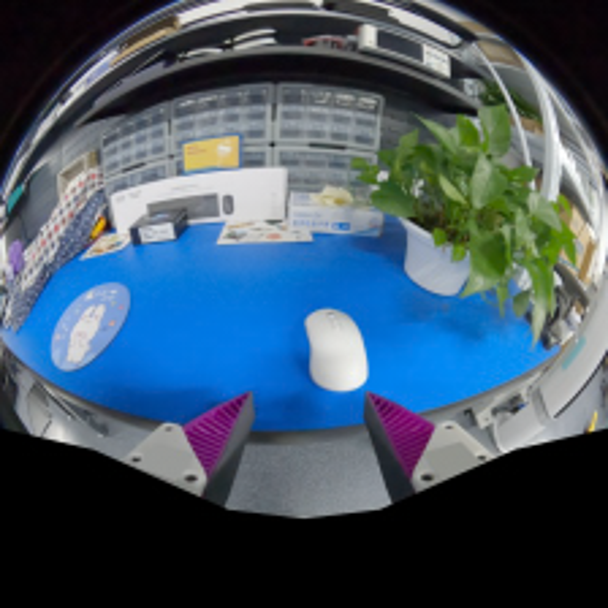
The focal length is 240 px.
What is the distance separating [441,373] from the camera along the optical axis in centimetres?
25.7

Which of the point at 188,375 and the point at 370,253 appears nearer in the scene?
the point at 188,375

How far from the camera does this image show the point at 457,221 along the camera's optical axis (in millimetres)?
281

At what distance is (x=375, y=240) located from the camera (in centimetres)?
52.9

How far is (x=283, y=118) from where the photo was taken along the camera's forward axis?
18.01 inches

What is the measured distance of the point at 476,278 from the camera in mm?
170

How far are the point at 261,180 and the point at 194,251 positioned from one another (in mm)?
232

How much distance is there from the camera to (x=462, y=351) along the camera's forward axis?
283mm

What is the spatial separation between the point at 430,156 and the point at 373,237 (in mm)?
307

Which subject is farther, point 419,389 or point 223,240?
point 223,240

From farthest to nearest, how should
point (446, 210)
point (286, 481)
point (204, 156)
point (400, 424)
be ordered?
point (286, 481), point (204, 156), point (446, 210), point (400, 424)

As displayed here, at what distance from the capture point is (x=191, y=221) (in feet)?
1.820

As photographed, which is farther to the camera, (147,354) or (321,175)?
(321,175)

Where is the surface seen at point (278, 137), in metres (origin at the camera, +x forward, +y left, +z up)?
(0.492, 0.067, 0.421)

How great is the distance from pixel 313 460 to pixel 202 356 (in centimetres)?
83.4

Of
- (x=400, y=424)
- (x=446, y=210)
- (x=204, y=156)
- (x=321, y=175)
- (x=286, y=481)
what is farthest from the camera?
(x=286, y=481)

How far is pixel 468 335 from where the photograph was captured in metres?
0.308

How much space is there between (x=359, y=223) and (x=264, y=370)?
408 mm

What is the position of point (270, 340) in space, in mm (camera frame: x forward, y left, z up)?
(289, 43, -46)

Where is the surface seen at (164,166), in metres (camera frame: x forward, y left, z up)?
(0.494, 0.394, 0.383)

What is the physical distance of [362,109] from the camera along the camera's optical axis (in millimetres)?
448

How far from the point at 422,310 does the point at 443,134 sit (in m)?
0.266

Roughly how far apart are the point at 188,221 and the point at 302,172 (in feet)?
1.086
